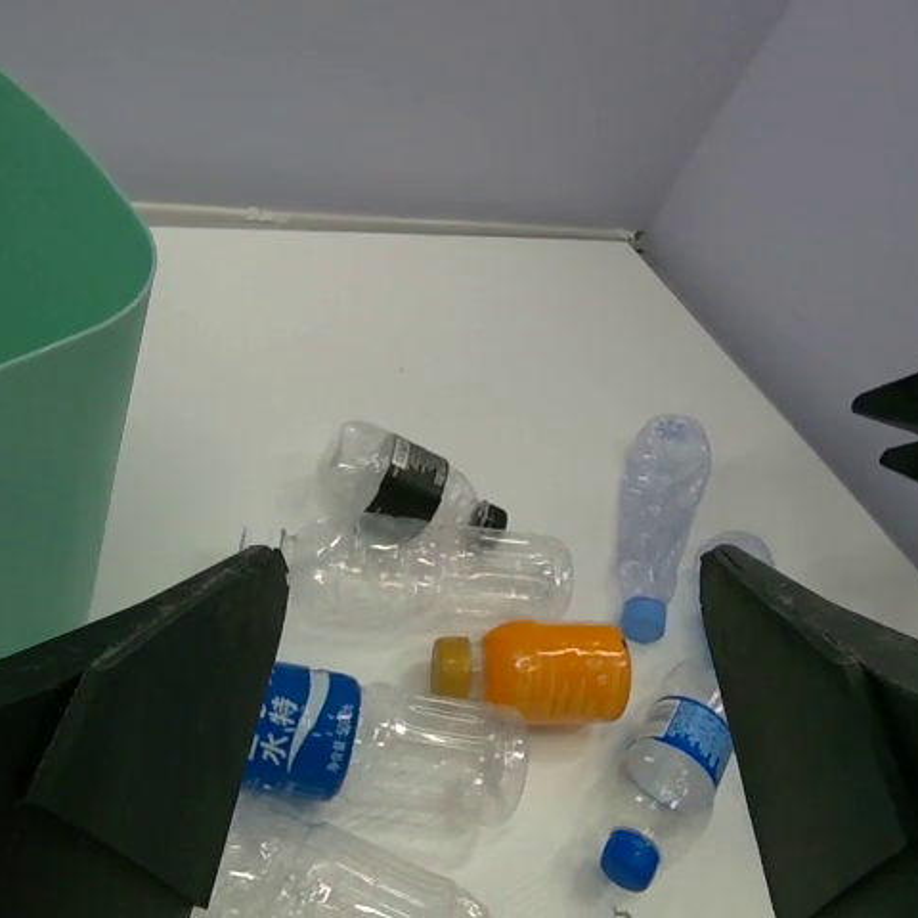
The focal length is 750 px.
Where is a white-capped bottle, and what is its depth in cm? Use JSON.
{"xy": [377, 746], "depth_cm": 42.5}
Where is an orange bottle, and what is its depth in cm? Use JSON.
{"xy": [557, 670], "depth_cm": 44.3}
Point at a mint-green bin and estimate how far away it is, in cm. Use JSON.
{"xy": [29, 259], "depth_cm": 27.6}
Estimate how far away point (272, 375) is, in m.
0.575
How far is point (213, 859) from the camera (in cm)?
11.3
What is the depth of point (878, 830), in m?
0.075
